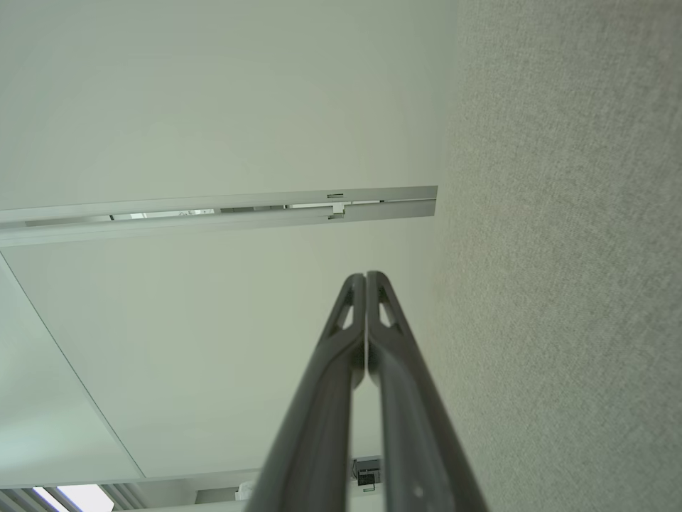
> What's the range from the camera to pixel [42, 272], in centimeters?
83.0
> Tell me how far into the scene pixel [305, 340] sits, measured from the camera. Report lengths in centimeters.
97.7
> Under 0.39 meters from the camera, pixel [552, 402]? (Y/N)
Y
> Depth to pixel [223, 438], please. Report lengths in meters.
1.189
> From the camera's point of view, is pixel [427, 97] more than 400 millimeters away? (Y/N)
Y
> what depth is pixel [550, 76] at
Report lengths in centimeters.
18.4
